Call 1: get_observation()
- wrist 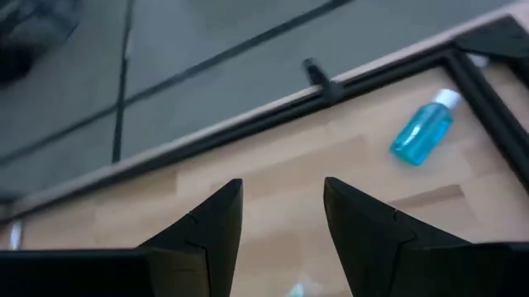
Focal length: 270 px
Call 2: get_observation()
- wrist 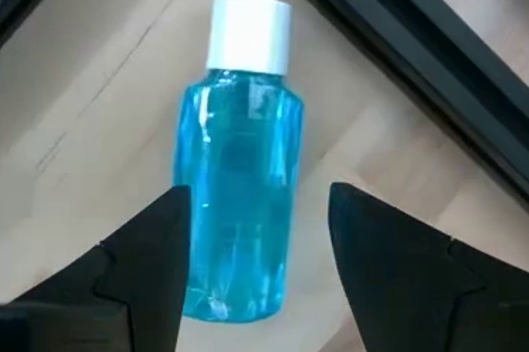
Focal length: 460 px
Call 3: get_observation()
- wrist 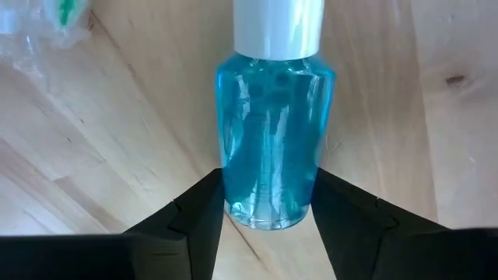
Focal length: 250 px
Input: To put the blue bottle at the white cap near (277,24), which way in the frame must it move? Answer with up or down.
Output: up
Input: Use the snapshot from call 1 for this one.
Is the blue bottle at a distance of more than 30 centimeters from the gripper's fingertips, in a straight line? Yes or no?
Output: no
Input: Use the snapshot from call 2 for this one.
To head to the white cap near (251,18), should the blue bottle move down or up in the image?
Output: up
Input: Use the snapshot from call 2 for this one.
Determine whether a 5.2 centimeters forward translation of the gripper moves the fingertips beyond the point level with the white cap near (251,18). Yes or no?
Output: yes
